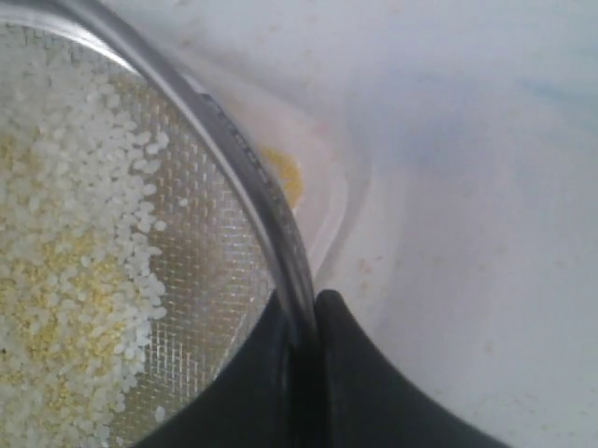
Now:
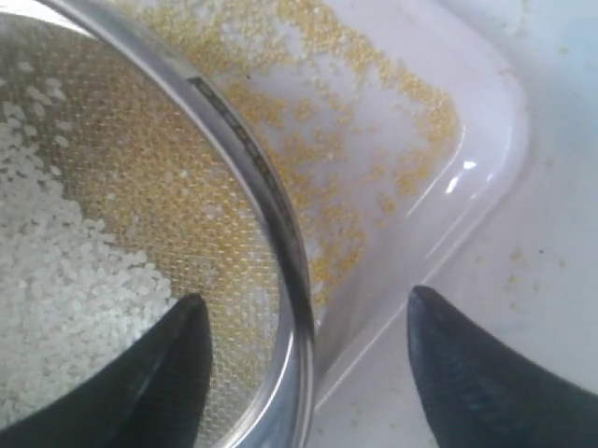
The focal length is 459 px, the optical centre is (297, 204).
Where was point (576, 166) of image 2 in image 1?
[378, 186]
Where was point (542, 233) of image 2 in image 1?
[371, 244]
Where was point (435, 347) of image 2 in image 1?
on the gripper
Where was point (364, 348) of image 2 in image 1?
hidden
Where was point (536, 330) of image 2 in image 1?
[394, 325]
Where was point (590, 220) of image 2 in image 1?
[405, 226]
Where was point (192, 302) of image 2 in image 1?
on the gripper
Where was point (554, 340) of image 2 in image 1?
[411, 330]
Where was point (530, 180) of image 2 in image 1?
[346, 204]
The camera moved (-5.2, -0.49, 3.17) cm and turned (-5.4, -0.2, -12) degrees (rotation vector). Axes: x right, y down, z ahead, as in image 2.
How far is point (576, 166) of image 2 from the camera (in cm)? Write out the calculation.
In image 1: (378, 186)
Lens distortion: small
Corrected for the turn = (378, 186) rotated by (5.4, 0.2, 12) degrees = (387, 160)
Shift in x = 387 − 576 = -189 px
Pixels from centre = 387 − 297 = 90 px
Depth = (focal length × move right − pixels from centre × move ahead) / shift = (459 × (-5.2) − 90 × 3.17) / (-189) = (-2386.8 − 285.3) / (-189) = -2672.1 / (-189) = 14.1 cm
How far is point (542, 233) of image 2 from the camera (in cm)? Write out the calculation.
In image 1: (371, 244)
Lens distortion: small
Corrected for the turn = (371, 244) rotated by (5.4, 0.2, 12) degrees = (367, 216)
Shift in x = 367 − 542 = -175 px
Pixels from centre = 367 − 297 = 70 px
Depth = (focal length × move right − pixels from centre × move ahead) / shift = (459 × (-5.2) − 70 × 3.17) / (-175) = (-2386.8 − 221.9) / (-175) = -2608.7 / (-175) = 14.9 cm
